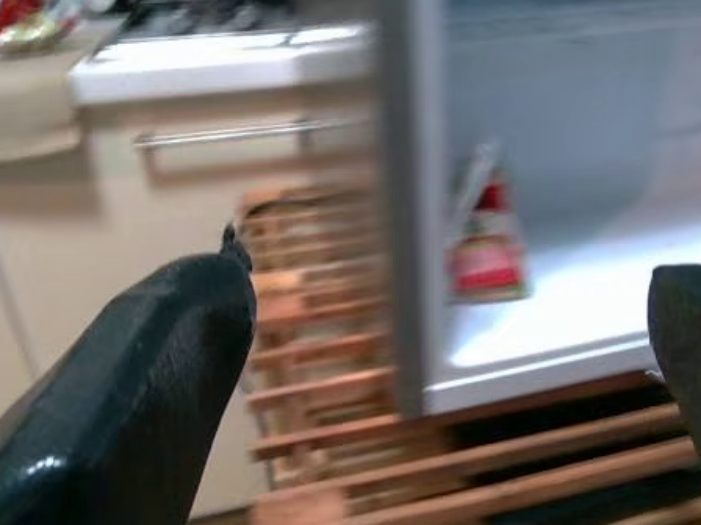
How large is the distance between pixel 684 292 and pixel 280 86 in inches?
26.48

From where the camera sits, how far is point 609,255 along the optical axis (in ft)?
1.64

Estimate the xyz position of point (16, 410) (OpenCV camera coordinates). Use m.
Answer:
(-0.033, 0.014, 0.065)

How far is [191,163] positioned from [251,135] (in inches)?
3.07

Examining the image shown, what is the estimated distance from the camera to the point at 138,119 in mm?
712

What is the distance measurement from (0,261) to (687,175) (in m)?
0.76

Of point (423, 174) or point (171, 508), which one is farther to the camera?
point (423, 174)

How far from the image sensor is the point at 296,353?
1.613 feet

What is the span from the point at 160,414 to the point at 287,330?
1.504 feet

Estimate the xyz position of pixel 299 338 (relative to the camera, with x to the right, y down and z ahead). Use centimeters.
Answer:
(-3.9, 6.0, 51.3)

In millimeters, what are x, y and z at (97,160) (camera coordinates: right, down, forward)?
(-284, -117, 727)

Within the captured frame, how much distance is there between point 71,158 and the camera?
0.72m

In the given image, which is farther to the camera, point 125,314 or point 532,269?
point 532,269

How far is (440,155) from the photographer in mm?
333

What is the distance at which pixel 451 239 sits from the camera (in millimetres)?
440

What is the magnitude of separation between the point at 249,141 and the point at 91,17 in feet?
1.57

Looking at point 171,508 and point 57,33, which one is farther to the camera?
point 57,33

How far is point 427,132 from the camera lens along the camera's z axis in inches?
12.71

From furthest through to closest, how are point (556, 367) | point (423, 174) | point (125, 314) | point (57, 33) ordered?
point (57, 33) → point (556, 367) → point (423, 174) → point (125, 314)

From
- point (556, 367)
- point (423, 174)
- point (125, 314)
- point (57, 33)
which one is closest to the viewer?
point (125, 314)

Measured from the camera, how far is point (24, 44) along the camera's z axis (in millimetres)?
744

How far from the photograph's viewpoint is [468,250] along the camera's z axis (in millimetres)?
447

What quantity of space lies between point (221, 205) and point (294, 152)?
11.1 cm
